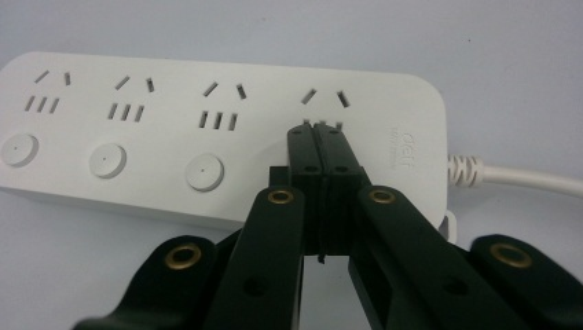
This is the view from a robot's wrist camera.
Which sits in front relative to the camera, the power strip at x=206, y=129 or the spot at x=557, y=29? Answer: power strip at x=206, y=129
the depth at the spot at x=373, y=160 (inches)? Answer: 4.5
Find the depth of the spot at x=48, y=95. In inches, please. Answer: 5.6
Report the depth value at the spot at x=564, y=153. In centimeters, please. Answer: 13.7
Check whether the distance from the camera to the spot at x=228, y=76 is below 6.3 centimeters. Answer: no
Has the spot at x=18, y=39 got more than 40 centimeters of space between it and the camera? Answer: no
